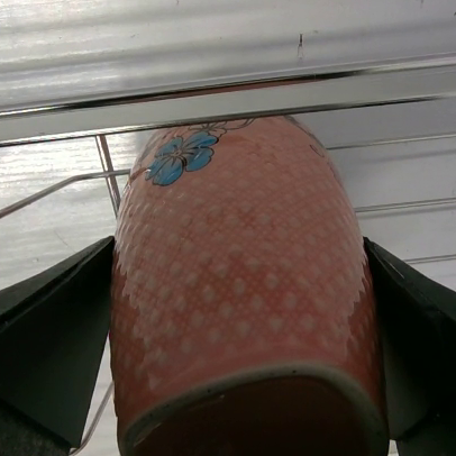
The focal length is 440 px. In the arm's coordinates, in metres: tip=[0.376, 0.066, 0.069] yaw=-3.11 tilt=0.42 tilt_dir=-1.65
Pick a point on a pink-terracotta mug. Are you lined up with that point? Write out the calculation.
Pink-terracotta mug: at (247, 355)
Where the gripper would land: (237, 249)
Gap right in the picture: about 0.002 m
Gap up in the picture: about 0.022 m (as if seen from straight overhead; perspective puts the point's pixel below the landing spot)
Picture right, in the arm's axes = (cos(yaw), sin(yaw)) = (cos(-3.11), sin(-3.11)) = (-1.000, -0.032)
Picture up, in the arm's axes = (-sin(yaw), cos(yaw)) = (0.032, -1.000)
Move = gap right * picture right + gap up * picture up = 0.002 * (-1.000, -0.032) + 0.022 * (0.032, -1.000) = (-0.001, -0.022) m
Goal = tip + move = (0.376, 0.066) + (-0.001, -0.022) = (0.375, 0.044) m
Distance to move = sqrt((-0.001)^2 + (-0.022)^2) = 0.022 m
Lined up (within 0.02 m)? 0.022 >= 0.02, so no
